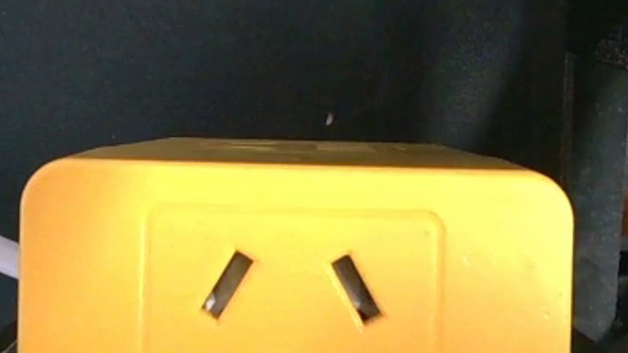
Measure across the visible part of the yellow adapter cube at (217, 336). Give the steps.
True size ≈ 5.7 cm
Opposite edges: (20, 336), (568, 336)
Size in pixels = 568 - 20 = 548 px
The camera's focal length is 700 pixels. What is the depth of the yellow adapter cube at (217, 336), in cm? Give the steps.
Depth = focal length · true size / size in pixels = 700 · 5.7 / 548 = 7.3 cm
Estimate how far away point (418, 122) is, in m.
0.16
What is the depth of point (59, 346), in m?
0.07
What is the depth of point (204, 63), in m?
0.17
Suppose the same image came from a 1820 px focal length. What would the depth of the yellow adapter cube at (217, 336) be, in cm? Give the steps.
Depth = focal length · true size / size in pixels = 1820 · 5.7 / 548 = 18.9 cm
